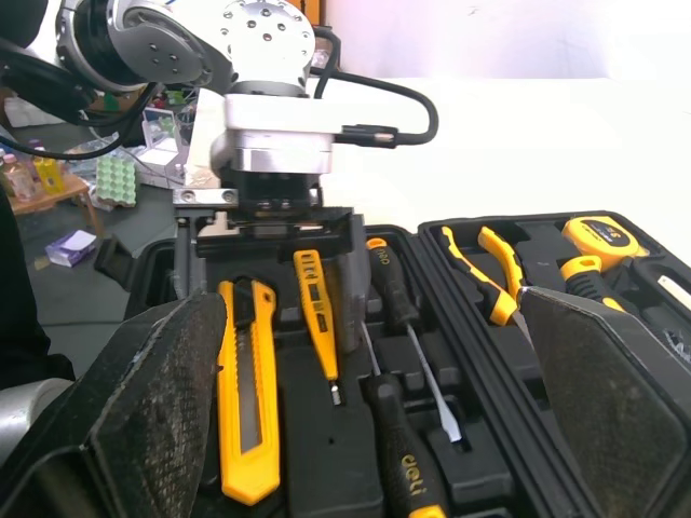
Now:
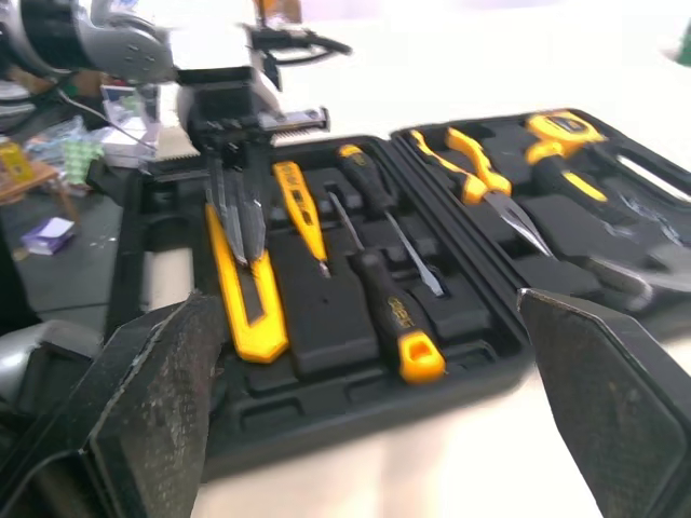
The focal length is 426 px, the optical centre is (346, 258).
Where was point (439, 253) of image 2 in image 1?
[461, 384]
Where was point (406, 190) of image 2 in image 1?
[431, 300]
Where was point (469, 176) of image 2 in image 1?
[498, 289]
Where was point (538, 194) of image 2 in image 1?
hidden
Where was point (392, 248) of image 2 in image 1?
[410, 375]
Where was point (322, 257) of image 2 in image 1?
[333, 375]
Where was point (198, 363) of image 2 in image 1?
on the gripper
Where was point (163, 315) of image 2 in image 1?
on the gripper
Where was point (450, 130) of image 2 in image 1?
[483, 228]
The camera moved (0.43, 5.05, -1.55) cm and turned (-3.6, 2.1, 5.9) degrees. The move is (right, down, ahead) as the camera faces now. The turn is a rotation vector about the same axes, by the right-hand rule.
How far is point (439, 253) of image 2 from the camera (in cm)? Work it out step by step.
Same point in image 1: (461, 384)
Lens distortion: small
With the camera's turn undone = (461, 384) rotated by (3.6, -2.1, -5.9) degrees = (453, 343)
Disparity in y = 343 - 253 = 90 px
Pixels from centre = 343 - 258 = 85 px
Depth = (focal length × move down - pixels from centre × move ahead) / disparity = (426 × 5.05 - 85 × (-1.55)) / 90 = (2151.3 - (-131.75)) / 90 = 2283.05 / 90 = 25.4 cm
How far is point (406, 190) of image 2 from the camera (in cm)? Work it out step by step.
Same point in image 1: (431, 300)
Lens distortion: small
With the camera's turn undone = (431, 300) rotated by (3.6, -2.1, -5.9) degrees = (417, 265)
Disparity in y = 265 - 190 = 75 px
Pixels from centre = 265 - 258 = 7 px
Depth = (focal length × move down - pixels from centre × move ahead) / disparity = (426 × 5.05 - 7 × (-1.55)) / 75 = (2151.3 - (-10.85)) / 75 = 2162.15 / 75 = 28.8 cm
